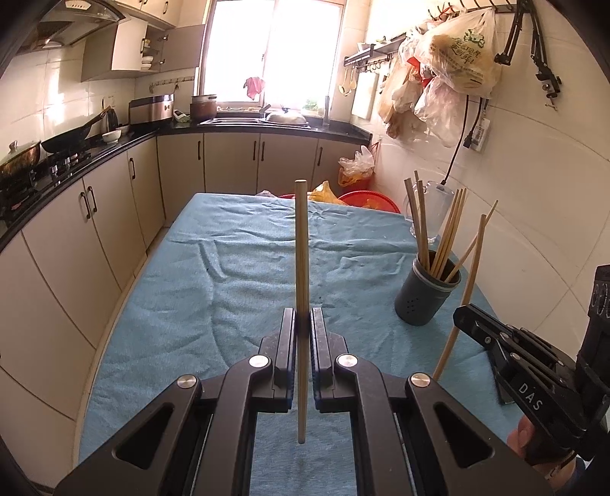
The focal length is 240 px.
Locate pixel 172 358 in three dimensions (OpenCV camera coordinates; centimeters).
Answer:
(-16.3, 12.9, 23.8)

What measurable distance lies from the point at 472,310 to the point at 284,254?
34.0 cm

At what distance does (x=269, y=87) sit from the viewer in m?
1.583

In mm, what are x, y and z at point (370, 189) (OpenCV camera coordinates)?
(417, -407, 1380)

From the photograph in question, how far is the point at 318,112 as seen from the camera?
67.73 inches

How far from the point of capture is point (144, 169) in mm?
1146

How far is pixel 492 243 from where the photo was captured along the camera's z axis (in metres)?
0.511

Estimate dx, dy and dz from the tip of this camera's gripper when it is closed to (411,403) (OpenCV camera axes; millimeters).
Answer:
(34, 11, -74)

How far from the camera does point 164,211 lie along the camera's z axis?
5.081 feet

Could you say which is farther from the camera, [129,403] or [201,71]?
[201,71]

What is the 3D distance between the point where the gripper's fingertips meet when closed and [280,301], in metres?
0.222

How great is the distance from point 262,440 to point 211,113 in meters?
1.937

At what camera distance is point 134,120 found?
41.94 inches

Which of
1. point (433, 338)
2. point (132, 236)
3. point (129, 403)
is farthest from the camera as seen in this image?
point (132, 236)

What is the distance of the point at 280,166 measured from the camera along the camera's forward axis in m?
1.447

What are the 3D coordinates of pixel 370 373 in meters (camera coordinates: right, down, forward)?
(0.022, 0.040, 0.070)

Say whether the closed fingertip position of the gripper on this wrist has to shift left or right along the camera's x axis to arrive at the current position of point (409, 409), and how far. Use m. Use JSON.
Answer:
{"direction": "right", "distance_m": 0.033}

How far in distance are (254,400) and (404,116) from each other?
3.912ft

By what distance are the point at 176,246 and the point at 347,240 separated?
35.8 cm

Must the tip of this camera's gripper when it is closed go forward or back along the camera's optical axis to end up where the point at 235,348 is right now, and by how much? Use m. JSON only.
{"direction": "forward", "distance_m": 0.140}

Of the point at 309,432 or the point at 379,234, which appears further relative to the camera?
the point at 379,234

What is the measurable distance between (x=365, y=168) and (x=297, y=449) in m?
1.325

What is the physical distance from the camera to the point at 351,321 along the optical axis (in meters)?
0.337

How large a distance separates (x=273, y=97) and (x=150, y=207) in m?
1.304

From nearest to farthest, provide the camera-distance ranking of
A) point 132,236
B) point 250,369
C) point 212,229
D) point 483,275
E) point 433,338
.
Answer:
point 250,369
point 433,338
point 212,229
point 483,275
point 132,236

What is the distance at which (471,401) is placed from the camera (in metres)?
0.228

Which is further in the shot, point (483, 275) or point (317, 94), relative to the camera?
point (317, 94)
